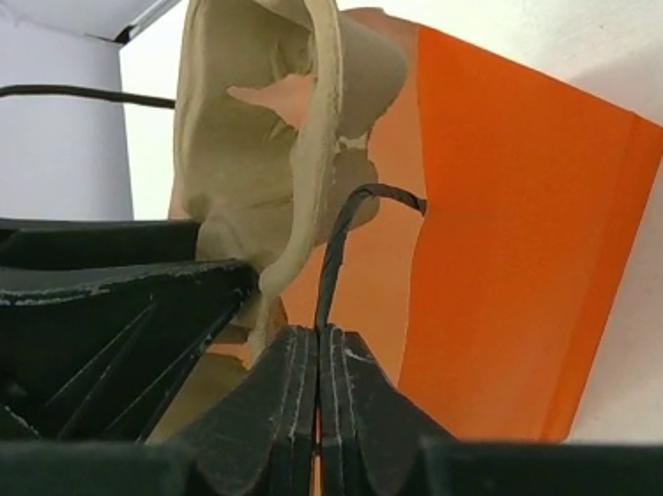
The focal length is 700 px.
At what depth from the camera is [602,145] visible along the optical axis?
367mm

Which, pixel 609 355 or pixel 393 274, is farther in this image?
pixel 609 355

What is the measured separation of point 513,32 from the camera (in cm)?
49.3

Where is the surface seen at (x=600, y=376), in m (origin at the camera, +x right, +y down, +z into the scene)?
(0.169, 0.081, 0.441)

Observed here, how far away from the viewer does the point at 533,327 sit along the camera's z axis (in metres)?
0.365

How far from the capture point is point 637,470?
32 mm

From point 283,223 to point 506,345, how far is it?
6.75 inches

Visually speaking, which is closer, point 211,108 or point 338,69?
point 338,69

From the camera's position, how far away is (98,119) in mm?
888

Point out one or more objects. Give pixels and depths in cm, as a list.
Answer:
- bag (520, 244): 33.5 cm

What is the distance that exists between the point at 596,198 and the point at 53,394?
11.70 inches

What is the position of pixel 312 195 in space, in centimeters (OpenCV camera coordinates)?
(-0.5, -1.5, 19.3)

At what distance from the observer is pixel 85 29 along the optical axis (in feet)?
2.898

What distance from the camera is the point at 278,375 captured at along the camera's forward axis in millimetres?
108

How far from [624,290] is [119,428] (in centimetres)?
33.6

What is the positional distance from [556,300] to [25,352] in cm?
28.1

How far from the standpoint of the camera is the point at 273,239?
0.732 feet

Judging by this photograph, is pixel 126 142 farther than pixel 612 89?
Yes
